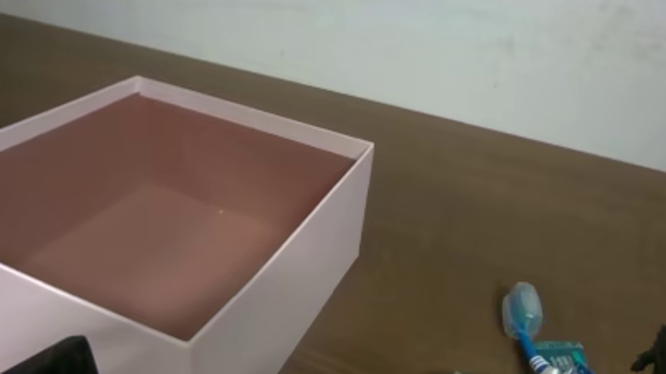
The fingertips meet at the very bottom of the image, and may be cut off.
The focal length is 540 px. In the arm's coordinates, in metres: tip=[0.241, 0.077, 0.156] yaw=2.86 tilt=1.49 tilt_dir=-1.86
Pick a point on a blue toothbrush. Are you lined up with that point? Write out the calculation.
Blue toothbrush: at (521, 305)
Where the gripper would land, going straight down: below the picture
Gap right in the picture ≈ 0.120 m
Gap up in the picture ≈ 0.183 m
Picture right, in the arm's axes = (cos(yaw), sin(yaw)) = (cos(2.86), sin(2.86)) = (-0.961, 0.278)
Picture up, in the arm's axes = (-sin(yaw), cos(yaw)) = (-0.278, -0.961)
Move = gap right × picture right + gap up × picture up = 0.120 × (-0.961, 0.278) + 0.183 × (-0.278, -0.961) = (-0.166, -0.143) m
Target = tip + move = (0.241, 0.077) + (-0.166, -0.143) = (0.075, -0.066) m
Distance to move = √((-0.166)² + (-0.143)²) = 0.219 m
Lined up (within 0.02 m)? 0.219 ≥ 0.02, so no
